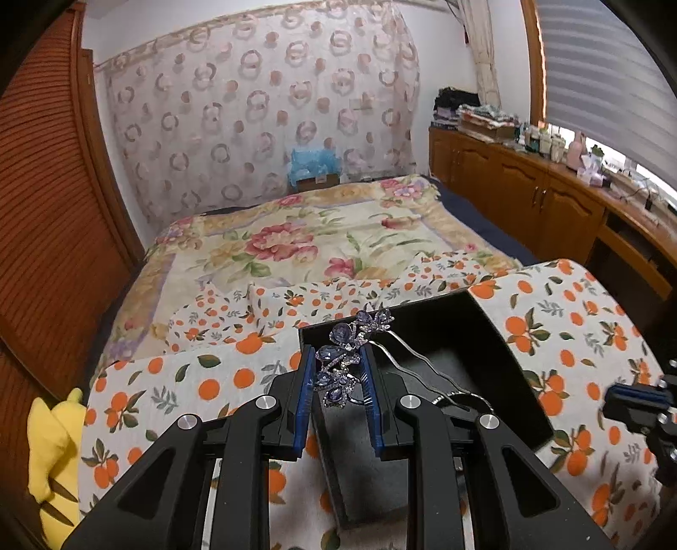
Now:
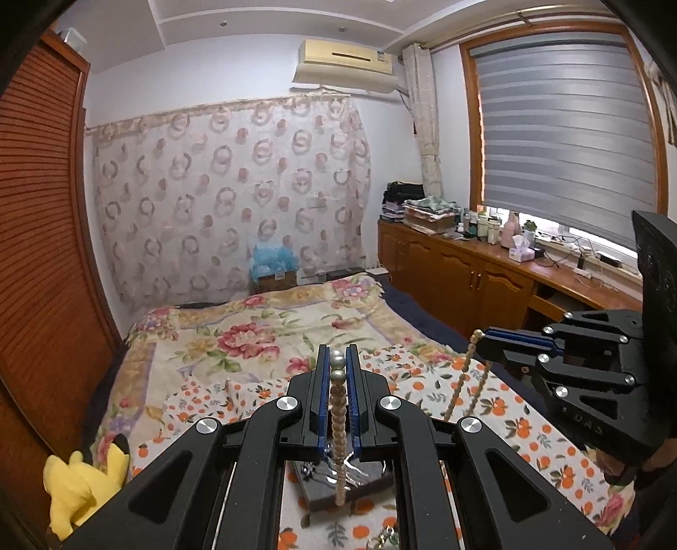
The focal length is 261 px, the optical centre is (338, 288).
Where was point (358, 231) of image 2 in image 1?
[407, 136]
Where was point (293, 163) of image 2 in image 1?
[332, 64]
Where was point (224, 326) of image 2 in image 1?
[255, 228]
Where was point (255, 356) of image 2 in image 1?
[288, 258]
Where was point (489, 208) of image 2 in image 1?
[551, 126]
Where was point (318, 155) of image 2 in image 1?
[360, 56]
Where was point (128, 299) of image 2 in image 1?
[155, 220]
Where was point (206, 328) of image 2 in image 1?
[234, 233]
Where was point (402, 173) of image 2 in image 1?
[454, 81]
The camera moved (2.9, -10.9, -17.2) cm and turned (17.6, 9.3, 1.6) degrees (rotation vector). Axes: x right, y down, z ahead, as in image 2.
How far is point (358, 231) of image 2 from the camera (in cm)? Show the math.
Same point in image 1: (407, 136)
Lens distortion: too large to triangulate
Depth ≈ 224.4 cm
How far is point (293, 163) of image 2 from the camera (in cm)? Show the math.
Same point in image 1: (332, 64)
Lens distortion: too large to triangulate
Depth ≈ 186.5 cm
